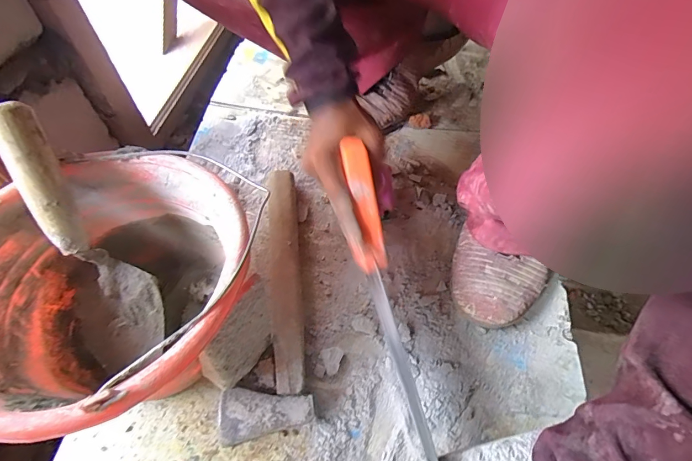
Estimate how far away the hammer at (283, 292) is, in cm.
44.4
